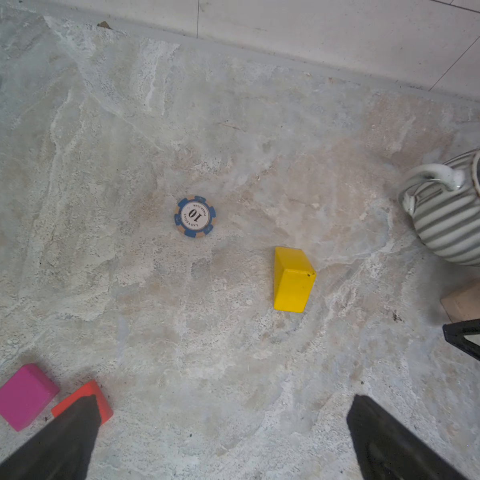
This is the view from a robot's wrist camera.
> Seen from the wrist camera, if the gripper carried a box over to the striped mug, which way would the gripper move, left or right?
right
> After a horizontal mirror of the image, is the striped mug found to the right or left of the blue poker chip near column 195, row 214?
left
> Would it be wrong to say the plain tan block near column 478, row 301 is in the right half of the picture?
no
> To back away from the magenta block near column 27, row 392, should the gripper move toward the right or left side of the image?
right
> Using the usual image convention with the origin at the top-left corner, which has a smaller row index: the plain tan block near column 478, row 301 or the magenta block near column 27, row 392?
the plain tan block
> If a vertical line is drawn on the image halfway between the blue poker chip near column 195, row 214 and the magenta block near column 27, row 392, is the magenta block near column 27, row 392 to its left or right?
left
